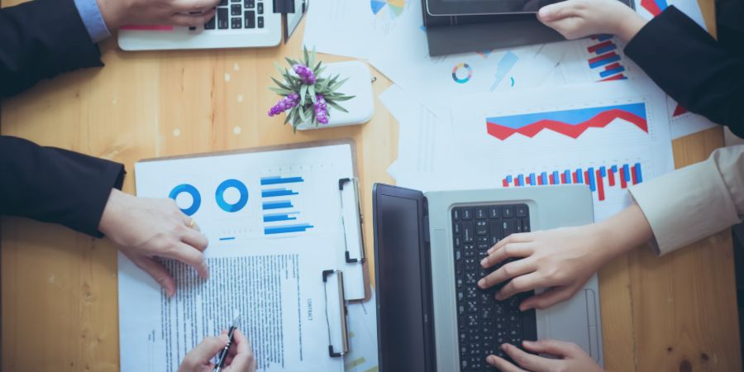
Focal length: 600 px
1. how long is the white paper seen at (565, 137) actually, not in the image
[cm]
Around 28 centimetres.
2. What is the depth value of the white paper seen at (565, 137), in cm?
Around 77 centimetres.
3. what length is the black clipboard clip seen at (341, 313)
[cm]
Around 11 centimetres.
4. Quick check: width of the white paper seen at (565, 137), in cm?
Around 17 centimetres.
